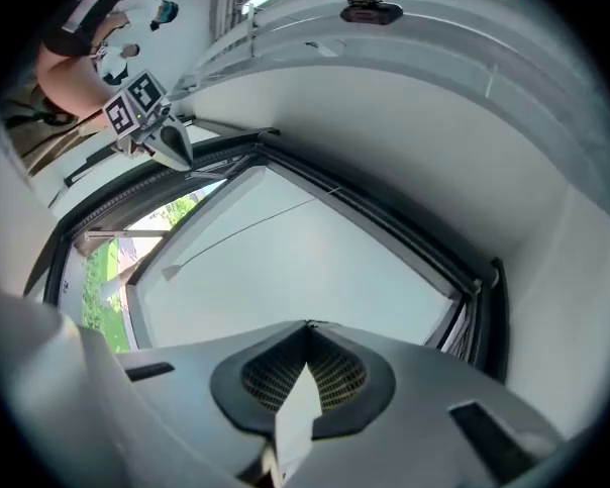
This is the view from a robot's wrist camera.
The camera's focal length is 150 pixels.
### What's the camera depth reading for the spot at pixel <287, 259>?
39.9 cm

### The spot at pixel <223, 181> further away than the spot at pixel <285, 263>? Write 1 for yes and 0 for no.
1

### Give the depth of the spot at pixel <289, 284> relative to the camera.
36.7 cm

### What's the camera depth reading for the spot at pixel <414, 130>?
26.2 cm

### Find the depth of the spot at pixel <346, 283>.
35.4 cm

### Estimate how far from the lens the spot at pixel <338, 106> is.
35.0 cm

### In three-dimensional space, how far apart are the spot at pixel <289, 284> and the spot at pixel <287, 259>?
6.8 cm

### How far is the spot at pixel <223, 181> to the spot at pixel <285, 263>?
40.2 cm

